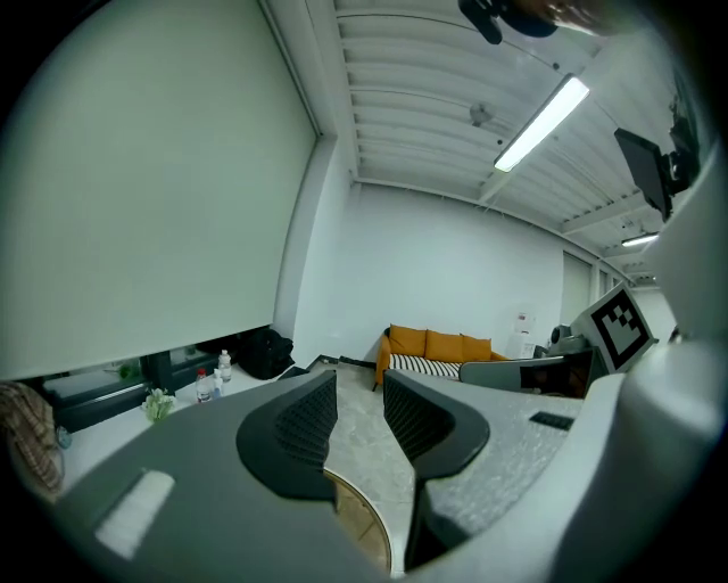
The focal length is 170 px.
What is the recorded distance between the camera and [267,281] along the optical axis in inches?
49.61

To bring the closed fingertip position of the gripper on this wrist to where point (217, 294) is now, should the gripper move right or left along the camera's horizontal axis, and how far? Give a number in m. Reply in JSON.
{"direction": "left", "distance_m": 0.810}

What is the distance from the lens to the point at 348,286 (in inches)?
96.44

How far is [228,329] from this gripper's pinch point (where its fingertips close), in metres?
1.167

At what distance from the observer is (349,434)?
109.7 cm

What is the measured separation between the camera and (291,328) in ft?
4.601

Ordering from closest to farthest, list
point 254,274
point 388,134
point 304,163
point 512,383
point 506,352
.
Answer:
point 512,383 < point 254,274 < point 304,163 < point 388,134 < point 506,352

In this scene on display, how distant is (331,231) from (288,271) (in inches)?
31.45

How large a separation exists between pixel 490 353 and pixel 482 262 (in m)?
1.360

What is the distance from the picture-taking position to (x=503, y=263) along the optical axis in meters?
2.284

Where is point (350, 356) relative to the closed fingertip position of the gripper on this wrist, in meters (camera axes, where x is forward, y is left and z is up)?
(2.336, 0.169, -0.963)

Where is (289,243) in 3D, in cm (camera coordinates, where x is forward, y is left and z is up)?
(141.8, 63.3, 39.8)

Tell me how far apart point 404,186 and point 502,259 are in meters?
1.929

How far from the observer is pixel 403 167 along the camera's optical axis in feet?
7.213

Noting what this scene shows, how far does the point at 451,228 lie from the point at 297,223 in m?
2.174

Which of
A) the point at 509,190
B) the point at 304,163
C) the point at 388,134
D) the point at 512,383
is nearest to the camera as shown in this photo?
the point at 512,383

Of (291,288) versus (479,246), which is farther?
(479,246)

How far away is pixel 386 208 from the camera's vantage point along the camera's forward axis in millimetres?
2454

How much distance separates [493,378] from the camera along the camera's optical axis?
13.2 cm

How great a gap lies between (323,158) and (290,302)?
1.407 m

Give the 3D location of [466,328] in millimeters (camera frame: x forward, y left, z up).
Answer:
(2279, -1551, -592)

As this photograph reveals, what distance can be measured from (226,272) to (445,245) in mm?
2583

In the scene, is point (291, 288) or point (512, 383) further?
point (291, 288)

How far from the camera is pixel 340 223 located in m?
2.239

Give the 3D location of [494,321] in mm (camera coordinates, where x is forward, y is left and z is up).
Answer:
(2245, -2036, -512)

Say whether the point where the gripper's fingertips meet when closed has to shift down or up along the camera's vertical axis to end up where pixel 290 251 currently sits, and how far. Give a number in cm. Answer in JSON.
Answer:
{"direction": "up", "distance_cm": 37.9}
